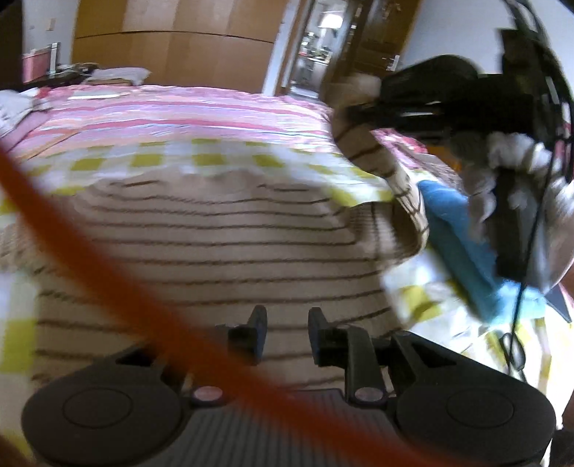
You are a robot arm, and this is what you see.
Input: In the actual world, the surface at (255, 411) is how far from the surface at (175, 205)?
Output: 30.5 centimeters
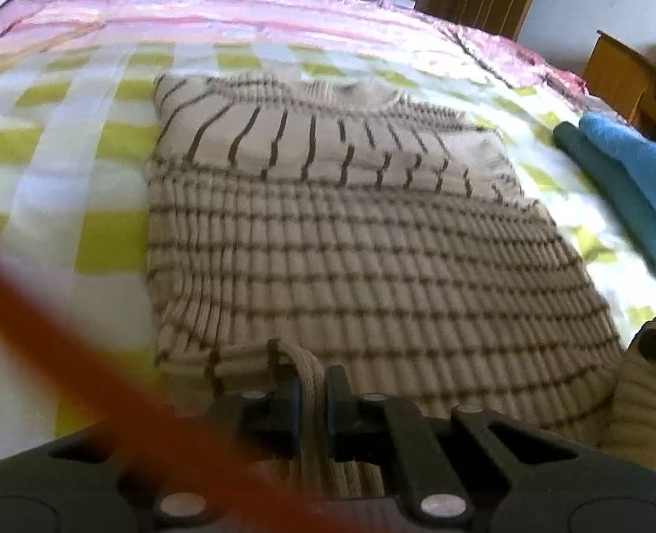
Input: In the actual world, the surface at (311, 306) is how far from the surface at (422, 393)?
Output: 7.8 centimeters
